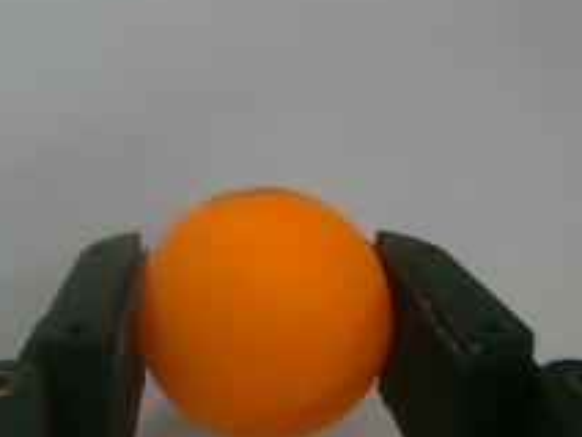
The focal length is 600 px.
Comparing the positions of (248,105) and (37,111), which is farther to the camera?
(248,105)

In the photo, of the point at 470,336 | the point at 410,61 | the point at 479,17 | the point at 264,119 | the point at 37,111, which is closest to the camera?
the point at 470,336

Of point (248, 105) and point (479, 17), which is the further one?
point (479, 17)

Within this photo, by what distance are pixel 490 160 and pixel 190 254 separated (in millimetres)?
157

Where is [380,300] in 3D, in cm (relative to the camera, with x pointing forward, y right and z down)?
(7.9, 1.1, 1.1)

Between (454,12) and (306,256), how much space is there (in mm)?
216

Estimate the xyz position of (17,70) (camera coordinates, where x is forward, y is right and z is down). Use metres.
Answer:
(0.183, -0.088, -0.048)

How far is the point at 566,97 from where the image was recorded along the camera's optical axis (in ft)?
0.784

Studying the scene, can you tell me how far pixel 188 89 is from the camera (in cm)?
19.5

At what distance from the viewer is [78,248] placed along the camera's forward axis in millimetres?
150

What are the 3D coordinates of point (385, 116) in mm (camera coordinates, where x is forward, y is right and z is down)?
(209, 31, -34)

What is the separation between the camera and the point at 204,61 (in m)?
0.205

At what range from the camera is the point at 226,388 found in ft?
0.232

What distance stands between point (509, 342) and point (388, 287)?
0.021 meters

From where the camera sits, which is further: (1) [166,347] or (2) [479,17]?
(2) [479,17]

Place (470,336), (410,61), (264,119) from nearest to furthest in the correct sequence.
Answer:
(470,336)
(264,119)
(410,61)

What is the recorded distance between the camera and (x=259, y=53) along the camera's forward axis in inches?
8.45

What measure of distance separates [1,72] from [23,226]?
0.062 m

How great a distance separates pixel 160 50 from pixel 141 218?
0.073 m

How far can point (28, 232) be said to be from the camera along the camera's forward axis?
0.488ft

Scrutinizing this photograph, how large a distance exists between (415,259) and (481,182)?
0.120m

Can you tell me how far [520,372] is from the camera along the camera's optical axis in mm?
71

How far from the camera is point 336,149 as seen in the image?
0.637 ft
